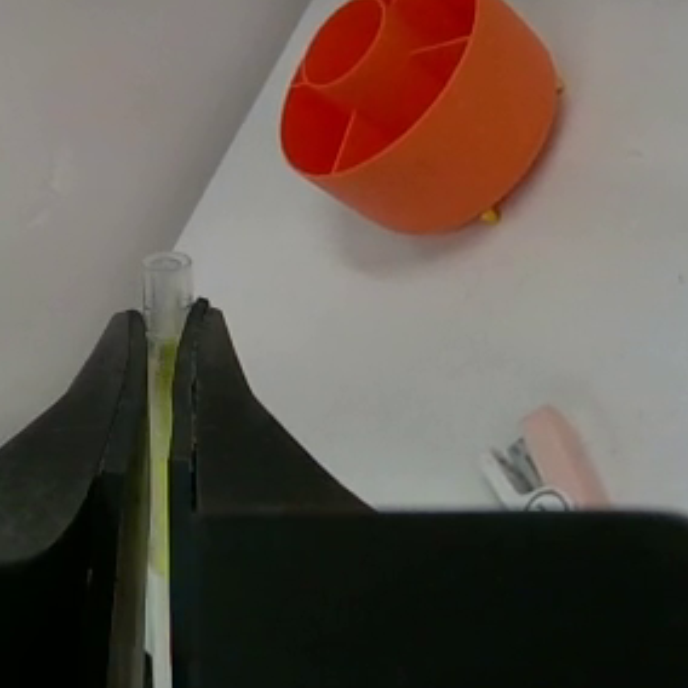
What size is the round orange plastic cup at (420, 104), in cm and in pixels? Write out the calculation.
Physical size: about 13.6 cm
Opposite edges: (332, 193), (512, 13)
Apparent size = sqrt((512 - 332)^2 + (193 - 13)^2) = 255 px
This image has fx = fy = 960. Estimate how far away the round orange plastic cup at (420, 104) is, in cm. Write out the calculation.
Depth = focal length * physical size / apparent size = 960 * 13.6 / 255 = 51.2 cm
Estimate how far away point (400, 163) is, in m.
0.50
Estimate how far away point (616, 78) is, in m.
0.53
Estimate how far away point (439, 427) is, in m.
0.50
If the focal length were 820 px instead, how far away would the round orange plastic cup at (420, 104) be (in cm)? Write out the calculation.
Depth = focal length * physical size / apparent size = 820 * 13.6 / 255 = 43.7 cm
